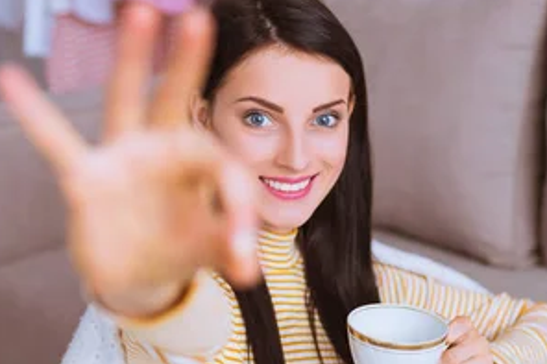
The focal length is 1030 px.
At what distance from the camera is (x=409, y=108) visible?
5.00 feet

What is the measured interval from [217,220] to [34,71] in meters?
2.62

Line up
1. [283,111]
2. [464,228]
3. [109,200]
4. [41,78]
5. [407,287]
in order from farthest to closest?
1. [41,78]
2. [464,228]
3. [407,287]
4. [283,111]
5. [109,200]

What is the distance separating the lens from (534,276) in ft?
4.83

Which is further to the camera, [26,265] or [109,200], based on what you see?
[26,265]

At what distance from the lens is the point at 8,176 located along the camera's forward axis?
1622 millimetres

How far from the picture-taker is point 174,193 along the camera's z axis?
418 mm

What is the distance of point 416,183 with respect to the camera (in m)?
1.54

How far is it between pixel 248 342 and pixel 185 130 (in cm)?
49

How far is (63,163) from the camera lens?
1.31 ft

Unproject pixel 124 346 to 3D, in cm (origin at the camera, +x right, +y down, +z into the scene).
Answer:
(-12, 14, 87)

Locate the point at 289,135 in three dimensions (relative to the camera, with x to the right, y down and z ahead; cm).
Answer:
(1, -4, 81)

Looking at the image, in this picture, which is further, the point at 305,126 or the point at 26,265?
the point at 26,265

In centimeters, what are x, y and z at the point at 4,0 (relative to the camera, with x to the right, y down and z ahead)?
(-64, -43, 250)

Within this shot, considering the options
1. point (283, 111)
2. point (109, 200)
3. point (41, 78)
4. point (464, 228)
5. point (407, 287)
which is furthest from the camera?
point (41, 78)

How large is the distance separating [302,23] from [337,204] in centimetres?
19

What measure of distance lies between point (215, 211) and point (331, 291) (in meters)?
0.51

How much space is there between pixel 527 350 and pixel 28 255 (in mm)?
945

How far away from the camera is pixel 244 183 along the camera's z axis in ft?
1.29

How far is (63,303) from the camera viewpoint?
1497 millimetres

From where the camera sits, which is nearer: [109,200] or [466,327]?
[109,200]

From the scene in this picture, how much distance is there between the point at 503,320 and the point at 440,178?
479 mm

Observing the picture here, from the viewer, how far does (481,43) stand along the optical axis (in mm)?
1496
